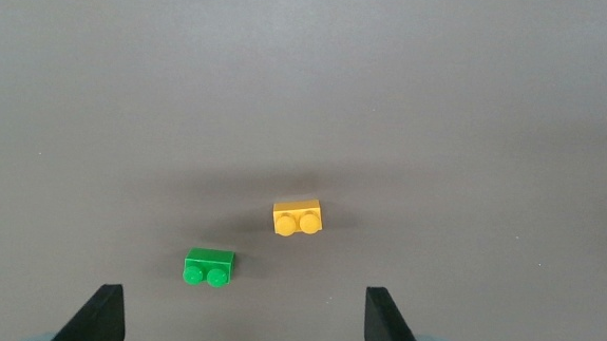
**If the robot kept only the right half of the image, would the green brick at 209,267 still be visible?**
no

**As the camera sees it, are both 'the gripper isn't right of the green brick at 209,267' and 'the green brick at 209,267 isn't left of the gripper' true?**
no

